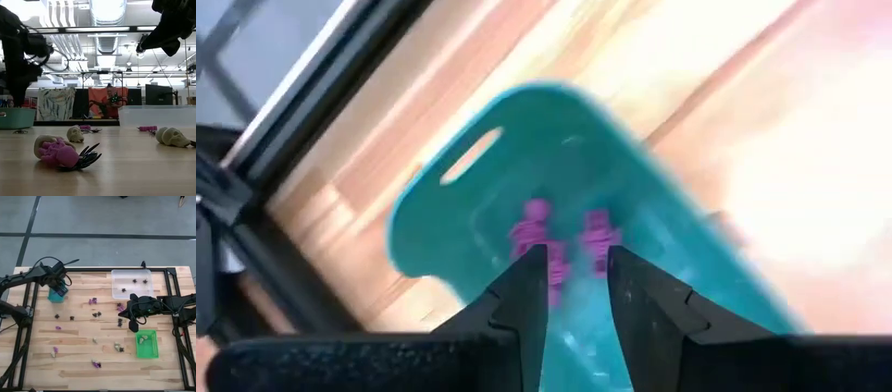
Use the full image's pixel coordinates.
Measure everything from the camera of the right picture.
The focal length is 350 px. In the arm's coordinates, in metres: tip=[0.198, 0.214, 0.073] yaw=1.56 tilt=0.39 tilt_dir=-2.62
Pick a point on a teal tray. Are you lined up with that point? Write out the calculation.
Teal tray: pixel (653, 251)
Going straight down, the gripper lands at: (596, 236)
Gap right in the picture: about 0.028 m
Gap up in the picture: about -0.008 m
Picture right, in the arm's axes = (cos(yaw), sin(yaw)) = (cos(1.56), sin(1.56)) = (0.011, 1.000)
Picture up, in the arm's axes = (-sin(yaw), cos(yaw)) = (-1.000, 0.011)
Move = gap right * picture right + gap up * picture up = 0.028 * (0.011, 1.000) + (-0.008) * (-1.000, 0.011) = (0.008, 0.028) m
New position = tip + move = (0.198, 0.214) + (0.008, 0.028) = (0.206, 0.242) m
Length of the move = sqrt(0.008^2 + 0.028^2) = 0.029 m
Lined up (within 0.02 m)? 0.029 >= 0.02, so no
